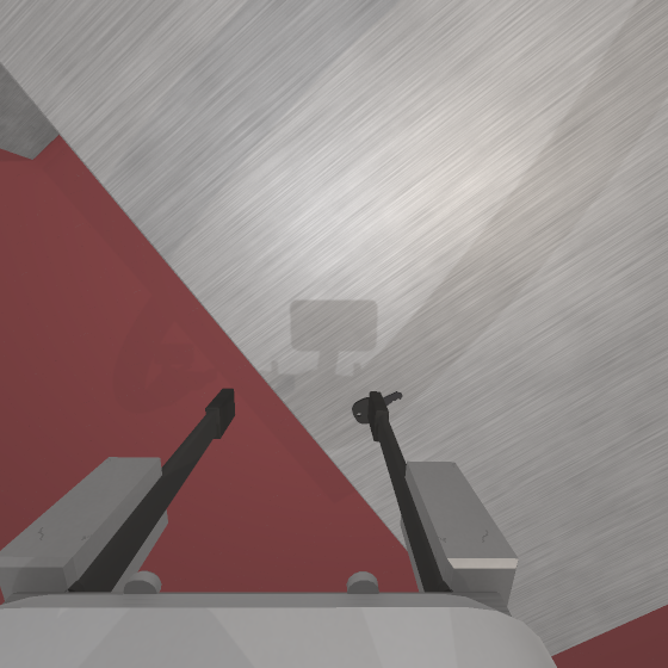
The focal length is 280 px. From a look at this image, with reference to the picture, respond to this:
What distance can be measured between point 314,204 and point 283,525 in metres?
1.315

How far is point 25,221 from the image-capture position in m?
0.864

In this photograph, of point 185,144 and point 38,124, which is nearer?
point 185,144

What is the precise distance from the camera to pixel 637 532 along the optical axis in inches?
11.47

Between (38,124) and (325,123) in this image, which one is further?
(38,124)

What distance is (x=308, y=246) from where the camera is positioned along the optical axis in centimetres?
21.9

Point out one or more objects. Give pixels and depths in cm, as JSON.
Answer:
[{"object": "key", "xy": [363, 407], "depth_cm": 25.0}]

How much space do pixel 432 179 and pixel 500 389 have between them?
187 mm

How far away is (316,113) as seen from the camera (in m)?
0.198

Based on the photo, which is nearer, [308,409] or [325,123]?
[325,123]

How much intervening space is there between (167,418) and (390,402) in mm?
1058

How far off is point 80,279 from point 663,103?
4.192ft

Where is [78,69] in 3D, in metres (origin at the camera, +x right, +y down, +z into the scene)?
(-0.175, -0.181, 0.190)

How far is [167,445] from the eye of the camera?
1059mm

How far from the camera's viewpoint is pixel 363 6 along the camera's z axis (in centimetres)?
18.3

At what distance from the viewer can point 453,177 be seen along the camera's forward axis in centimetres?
20.8

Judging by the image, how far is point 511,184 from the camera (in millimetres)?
210

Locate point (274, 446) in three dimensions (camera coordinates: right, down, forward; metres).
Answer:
(-0.226, 0.432, 1.065)
